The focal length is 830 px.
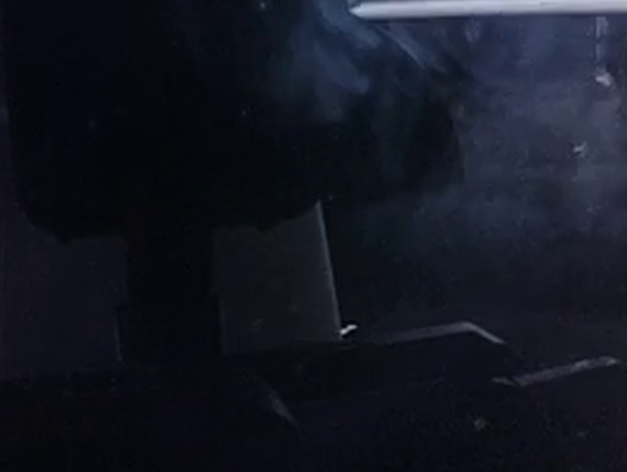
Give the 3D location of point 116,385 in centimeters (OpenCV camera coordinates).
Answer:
(-1.4, 1.1, 5.8)

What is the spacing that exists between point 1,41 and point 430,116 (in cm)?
2.9

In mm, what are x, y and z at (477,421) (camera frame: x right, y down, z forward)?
(12, 14, 60)

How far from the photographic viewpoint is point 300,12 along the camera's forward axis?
52 millimetres

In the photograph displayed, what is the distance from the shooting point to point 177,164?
54 millimetres

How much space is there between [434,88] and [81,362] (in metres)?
0.031

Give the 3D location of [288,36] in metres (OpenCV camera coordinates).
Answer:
(-0.002, -0.013, 0.053)

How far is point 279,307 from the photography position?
0.058 m

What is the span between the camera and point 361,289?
0.057 metres

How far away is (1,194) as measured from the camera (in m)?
0.052

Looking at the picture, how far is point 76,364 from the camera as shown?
0.186 ft

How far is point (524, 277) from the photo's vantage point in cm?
5.7

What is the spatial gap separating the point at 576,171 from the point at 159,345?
3.1cm

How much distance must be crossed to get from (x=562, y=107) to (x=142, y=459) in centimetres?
3.9

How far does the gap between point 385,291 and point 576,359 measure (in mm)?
16

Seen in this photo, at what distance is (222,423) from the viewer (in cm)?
5.9

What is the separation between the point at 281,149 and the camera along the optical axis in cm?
5.5

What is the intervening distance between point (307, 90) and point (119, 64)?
1.2cm
